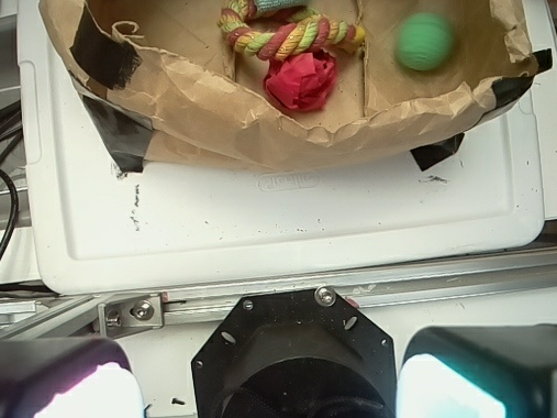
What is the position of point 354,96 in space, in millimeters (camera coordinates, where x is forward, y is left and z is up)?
(304, -62, 92)

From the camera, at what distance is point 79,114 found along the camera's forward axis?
0.300 metres

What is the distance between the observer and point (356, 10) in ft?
1.008

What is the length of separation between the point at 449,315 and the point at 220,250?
0.193 metres

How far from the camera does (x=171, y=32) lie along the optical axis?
299 mm

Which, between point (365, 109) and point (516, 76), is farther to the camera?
point (365, 109)

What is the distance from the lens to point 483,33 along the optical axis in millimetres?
247

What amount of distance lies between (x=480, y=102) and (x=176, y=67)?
0.482ft

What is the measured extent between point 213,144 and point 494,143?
0.796 ft

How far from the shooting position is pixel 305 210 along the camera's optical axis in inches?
11.65

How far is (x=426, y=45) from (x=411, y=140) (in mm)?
122

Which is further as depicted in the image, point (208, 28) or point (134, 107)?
point (208, 28)

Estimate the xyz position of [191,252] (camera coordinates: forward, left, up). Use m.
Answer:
(0.290, 0.070, -0.035)

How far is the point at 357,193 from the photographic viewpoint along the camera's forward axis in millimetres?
298

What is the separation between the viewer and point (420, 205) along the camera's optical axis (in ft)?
0.978

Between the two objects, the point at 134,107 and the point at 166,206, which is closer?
the point at 134,107

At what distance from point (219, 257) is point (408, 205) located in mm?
159

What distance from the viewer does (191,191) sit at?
29.5 centimetres

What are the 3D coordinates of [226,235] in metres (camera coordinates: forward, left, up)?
(0.292, 0.042, -0.022)

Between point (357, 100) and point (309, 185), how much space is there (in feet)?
0.262

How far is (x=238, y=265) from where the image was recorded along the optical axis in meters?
0.290
